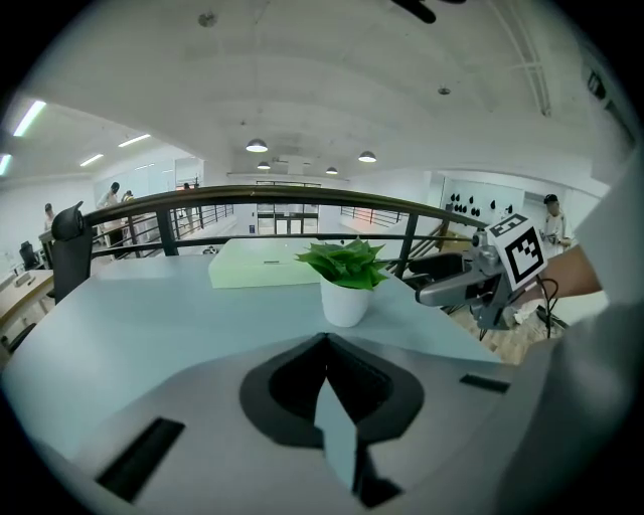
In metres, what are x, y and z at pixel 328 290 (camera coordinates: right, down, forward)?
(0.011, 0.051, 0.244)

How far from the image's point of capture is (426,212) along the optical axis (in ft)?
2.950

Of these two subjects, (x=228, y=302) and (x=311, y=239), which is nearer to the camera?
(x=228, y=302)

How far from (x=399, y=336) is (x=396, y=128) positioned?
17.885 ft

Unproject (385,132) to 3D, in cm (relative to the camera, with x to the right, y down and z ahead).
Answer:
(198.7, -393.6, 369.2)

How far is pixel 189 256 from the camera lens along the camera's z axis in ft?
1.606

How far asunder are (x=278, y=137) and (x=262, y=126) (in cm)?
87.4

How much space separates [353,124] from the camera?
141.41 inches

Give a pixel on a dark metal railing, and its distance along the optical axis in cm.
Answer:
(303, 197), 63.7 cm

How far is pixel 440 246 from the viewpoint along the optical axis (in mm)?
3261

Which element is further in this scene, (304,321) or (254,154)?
(254,154)

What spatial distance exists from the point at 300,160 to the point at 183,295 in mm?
6687

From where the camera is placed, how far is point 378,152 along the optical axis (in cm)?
456.9

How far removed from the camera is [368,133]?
3.936 meters

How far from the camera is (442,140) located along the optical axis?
2.542m

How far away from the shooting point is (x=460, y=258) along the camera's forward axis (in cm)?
20.3

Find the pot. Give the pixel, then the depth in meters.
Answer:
(345, 301), 0.235 meters

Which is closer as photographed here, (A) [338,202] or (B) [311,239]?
(B) [311,239]

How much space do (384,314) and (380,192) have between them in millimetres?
6055
